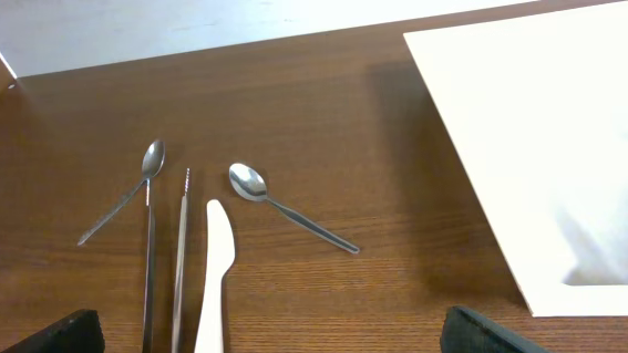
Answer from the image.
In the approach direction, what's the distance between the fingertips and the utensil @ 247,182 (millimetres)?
230 mm
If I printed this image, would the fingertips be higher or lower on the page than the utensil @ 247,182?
Lower
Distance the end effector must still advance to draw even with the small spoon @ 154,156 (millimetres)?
288 mm
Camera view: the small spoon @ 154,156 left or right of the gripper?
Left
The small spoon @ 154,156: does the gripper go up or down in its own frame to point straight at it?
Down
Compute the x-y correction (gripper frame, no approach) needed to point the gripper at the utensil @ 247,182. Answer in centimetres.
2.5 cm to the left and 5.6 cm down
